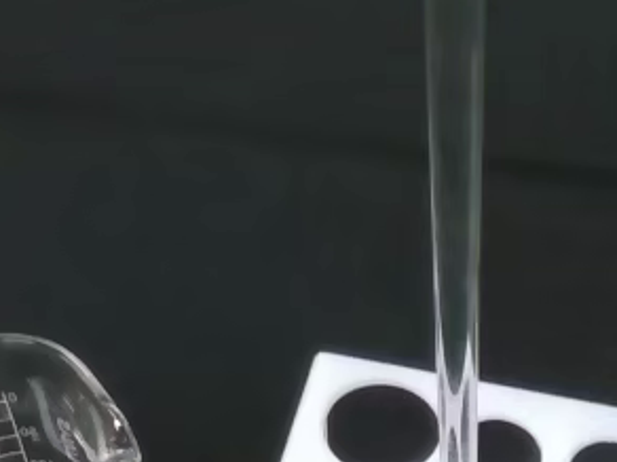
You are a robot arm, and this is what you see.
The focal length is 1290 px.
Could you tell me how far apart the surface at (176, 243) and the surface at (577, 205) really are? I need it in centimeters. Approx. 16 cm
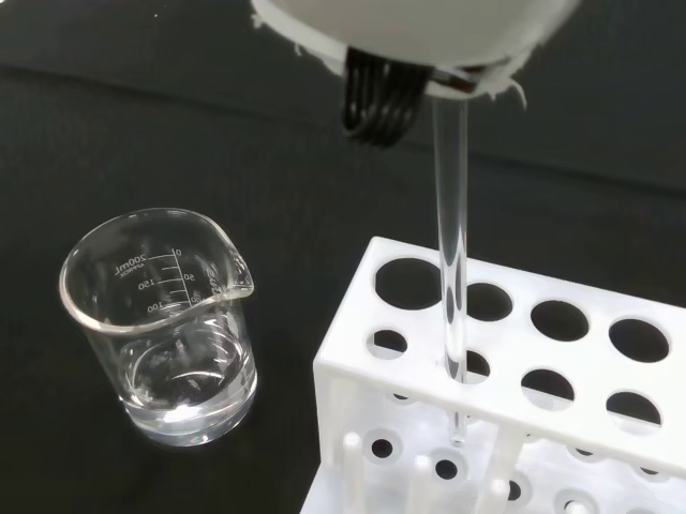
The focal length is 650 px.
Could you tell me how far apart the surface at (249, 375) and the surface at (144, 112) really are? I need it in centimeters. Approx. 28 cm
